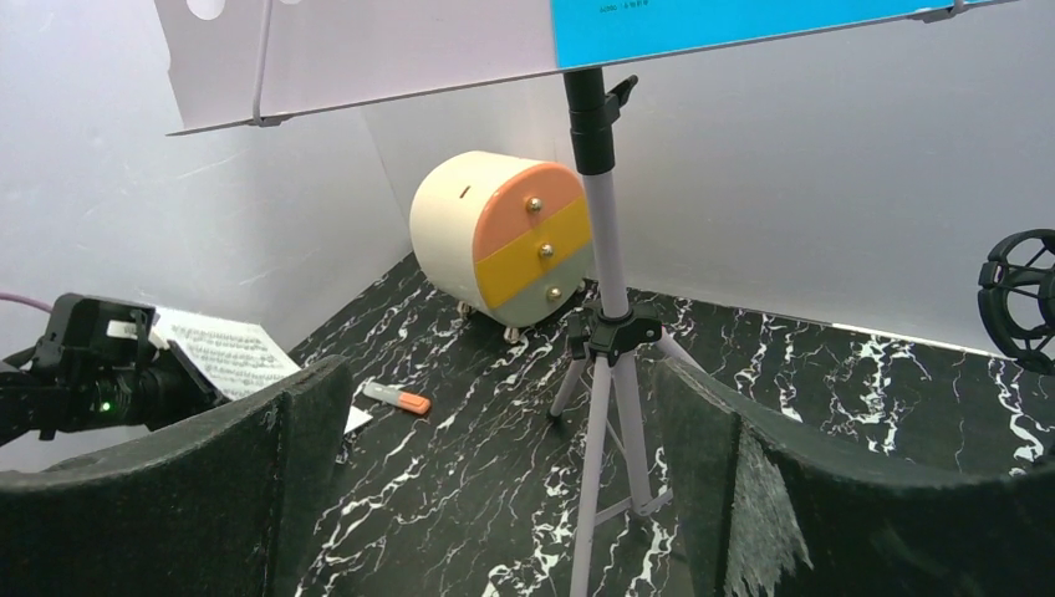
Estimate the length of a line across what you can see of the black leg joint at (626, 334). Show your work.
Real size ≈ 6.8 cm
Edges: (569, 333), (660, 335)
Size in the image = sqrt((660 - 569)^2 + (335 - 333)^2) = 91 px
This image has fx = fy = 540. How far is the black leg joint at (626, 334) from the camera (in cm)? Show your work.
Depth = focal length * real size / size in the image = 540 * 6.8 / 91 = 40.4 cm
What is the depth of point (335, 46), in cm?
25.1
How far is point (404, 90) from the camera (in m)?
0.254
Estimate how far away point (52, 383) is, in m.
0.449
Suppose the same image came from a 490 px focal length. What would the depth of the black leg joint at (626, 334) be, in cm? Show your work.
Depth = focal length * real size / size in the image = 490 * 6.8 / 91 = 36.6 cm
